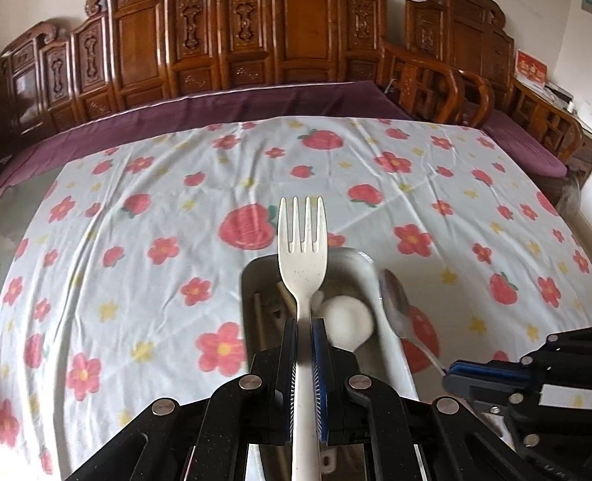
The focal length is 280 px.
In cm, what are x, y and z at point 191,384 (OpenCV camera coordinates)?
(-9.9, 13.3, 22.5)

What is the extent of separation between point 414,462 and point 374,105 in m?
1.043

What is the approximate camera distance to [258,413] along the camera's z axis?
70 mm

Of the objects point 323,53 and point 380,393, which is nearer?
point 380,393

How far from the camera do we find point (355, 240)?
1.124 feet

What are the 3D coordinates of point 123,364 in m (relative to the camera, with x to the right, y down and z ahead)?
(-0.180, 0.125, 0.230)

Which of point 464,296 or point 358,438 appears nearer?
point 358,438

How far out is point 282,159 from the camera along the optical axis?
1.495 ft

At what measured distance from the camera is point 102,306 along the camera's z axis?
0.895 feet

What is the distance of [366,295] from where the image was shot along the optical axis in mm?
268

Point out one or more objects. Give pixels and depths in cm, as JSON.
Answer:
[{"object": "cream plastic fork", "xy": [302, 256], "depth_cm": 14.4}, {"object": "grey metal tray", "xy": [254, 275], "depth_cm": 26.2}]

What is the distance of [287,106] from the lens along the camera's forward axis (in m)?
0.861

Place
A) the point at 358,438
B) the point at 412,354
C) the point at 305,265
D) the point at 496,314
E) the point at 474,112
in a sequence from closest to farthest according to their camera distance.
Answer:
the point at 358,438, the point at 305,265, the point at 412,354, the point at 496,314, the point at 474,112

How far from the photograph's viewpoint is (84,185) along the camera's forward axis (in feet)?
1.416

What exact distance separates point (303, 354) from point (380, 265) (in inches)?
8.90

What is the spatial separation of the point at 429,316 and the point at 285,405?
0.253 meters

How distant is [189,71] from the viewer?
95.5cm

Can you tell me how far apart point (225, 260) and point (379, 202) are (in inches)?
8.93
